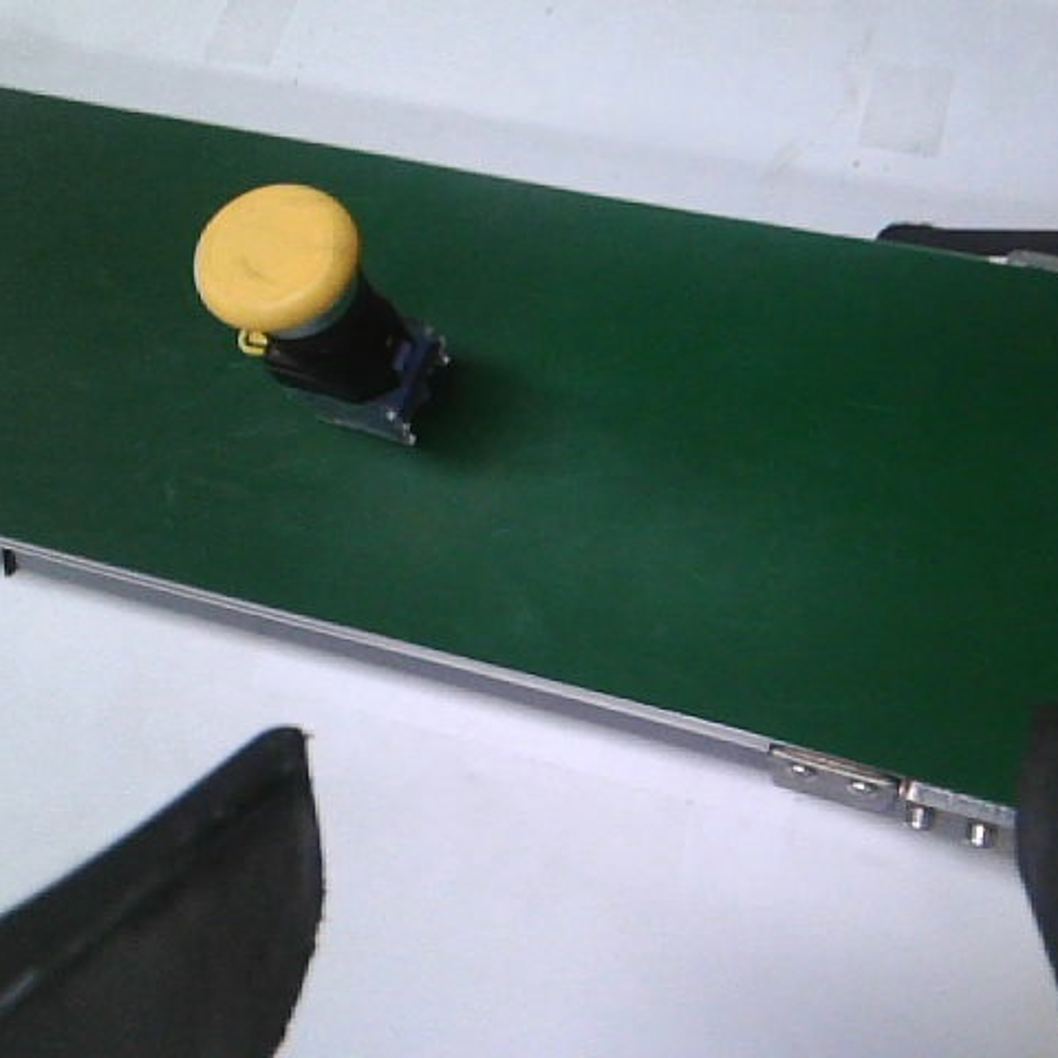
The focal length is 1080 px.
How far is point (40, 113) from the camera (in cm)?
36.8
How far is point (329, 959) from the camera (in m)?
0.335
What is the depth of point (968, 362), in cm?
30.5
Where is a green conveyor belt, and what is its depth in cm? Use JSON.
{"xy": [847, 497], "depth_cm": 29.4}
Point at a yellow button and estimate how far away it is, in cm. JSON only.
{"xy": [278, 252], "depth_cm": 24.1}
